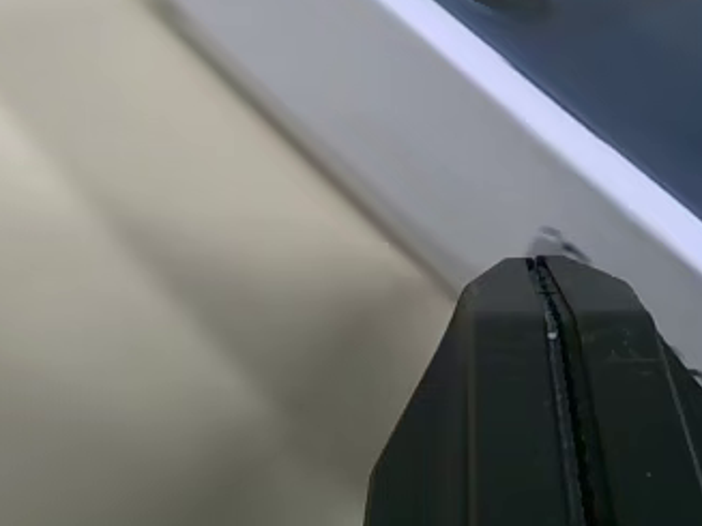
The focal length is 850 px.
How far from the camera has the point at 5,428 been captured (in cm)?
10.0

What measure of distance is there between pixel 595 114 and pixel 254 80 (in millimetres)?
55

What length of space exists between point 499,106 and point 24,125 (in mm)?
67

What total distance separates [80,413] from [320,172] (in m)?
0.050

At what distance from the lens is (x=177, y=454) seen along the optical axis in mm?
103

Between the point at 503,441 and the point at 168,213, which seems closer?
the point at 503,441

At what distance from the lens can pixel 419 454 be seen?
0.218 ft

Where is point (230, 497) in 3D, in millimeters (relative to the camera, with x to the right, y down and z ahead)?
(-14, 27, 101)

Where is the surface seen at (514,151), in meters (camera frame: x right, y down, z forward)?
(0.020, -0.013, 0.100)

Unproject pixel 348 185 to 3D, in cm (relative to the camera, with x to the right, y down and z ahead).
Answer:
(0.0, -1.2, 12.9)

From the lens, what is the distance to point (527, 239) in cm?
10.4

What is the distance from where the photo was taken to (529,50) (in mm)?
110

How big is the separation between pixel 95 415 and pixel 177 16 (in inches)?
2.74

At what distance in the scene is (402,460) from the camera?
0.067 meters

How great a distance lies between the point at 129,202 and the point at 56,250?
0.012m

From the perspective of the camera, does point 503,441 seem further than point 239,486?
No

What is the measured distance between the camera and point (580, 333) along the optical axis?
0.075 m

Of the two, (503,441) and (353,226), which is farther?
(353,226)

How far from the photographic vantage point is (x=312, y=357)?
11.4 cm

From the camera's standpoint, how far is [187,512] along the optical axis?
9.9 cm

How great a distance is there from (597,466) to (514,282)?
0.098 feet
